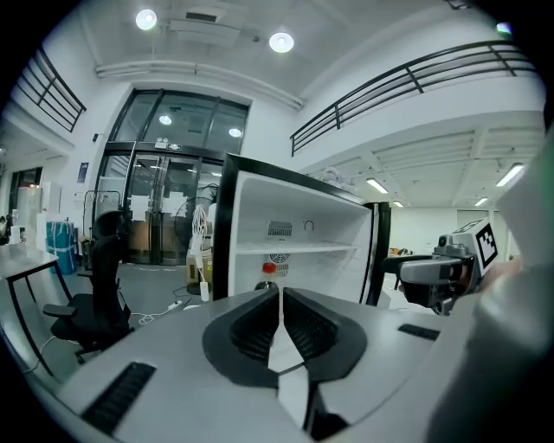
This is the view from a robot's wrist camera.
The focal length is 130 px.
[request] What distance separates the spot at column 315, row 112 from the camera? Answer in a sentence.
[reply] The spot at column 315, row 112 has a depth from the camera of 2.62 m.
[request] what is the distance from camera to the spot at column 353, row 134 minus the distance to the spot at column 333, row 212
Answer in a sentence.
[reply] The depth offset of the spot at column 353, row 134 relative to the spot at column 333, row 212 is 1.28 m.
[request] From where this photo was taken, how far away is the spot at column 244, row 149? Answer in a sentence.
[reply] From the look of it, the spot at column 244, row 149 is 2.85 m from the camera.
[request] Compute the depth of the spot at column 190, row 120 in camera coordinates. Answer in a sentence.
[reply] The z-distance from the camera to the spot at column 190, row 120 is 2.40 m.
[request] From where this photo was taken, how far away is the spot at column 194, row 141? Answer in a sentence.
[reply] From the lens, the spot at column 194, row 141 is about 2.52 m away.
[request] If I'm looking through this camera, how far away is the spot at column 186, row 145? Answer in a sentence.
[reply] From where the picture was taken, the spot at column 186, row 145 is about 2.43 m away.
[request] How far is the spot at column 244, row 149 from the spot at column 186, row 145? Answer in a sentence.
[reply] distance from the spot at column 244, row 149 to the spot at column 186, row 145 is roughly 1.40 m
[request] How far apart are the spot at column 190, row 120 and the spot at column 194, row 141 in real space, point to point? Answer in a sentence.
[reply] Measured in 3D, the distance from the spot at column 190, row 120 to the spot at column 194, row 141 is 0.65 m.
